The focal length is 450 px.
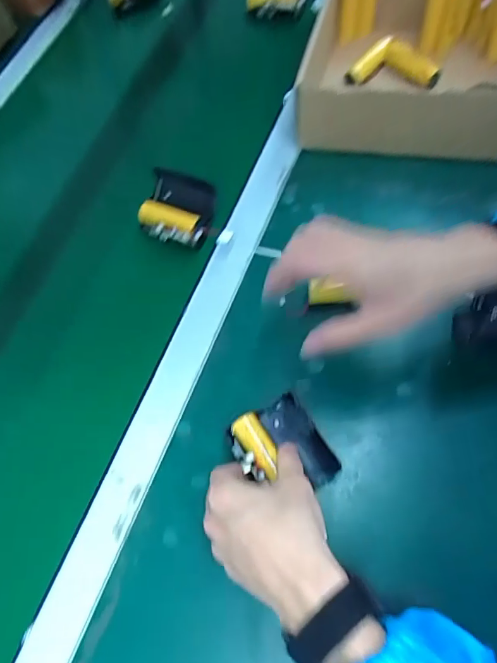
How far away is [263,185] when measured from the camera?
541 millimetres

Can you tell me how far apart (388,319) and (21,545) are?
1.442ft

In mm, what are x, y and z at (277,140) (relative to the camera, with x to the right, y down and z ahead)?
(30, -211, 557)

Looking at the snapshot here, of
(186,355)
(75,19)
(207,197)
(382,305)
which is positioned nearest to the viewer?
(382,305)

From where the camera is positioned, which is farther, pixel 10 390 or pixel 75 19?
pixel 75 19

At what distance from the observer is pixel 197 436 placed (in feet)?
1.317

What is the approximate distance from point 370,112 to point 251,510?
40.4 cm

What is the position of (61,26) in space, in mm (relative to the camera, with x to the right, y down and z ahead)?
(-319, -503, 817)

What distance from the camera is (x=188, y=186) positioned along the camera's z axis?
49.5 cm

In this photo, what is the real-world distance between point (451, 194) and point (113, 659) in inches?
21.42

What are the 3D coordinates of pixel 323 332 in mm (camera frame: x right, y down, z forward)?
(54, 4, 343)

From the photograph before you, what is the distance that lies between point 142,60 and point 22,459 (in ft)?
2.445

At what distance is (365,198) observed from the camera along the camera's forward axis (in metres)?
0.530

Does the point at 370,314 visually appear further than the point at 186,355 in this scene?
No

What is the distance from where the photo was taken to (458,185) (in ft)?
1.696

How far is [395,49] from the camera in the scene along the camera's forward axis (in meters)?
0.595

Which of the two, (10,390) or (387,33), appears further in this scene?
(387,33)

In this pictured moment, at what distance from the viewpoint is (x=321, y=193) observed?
52.8 centimetres

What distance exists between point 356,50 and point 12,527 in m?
0.686

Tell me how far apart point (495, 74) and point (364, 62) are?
0.161 meters

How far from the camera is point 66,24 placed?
0.786m

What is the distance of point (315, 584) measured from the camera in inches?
9.43

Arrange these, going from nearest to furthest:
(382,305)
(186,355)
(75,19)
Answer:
(382,305) < (186,355) < (75,19)
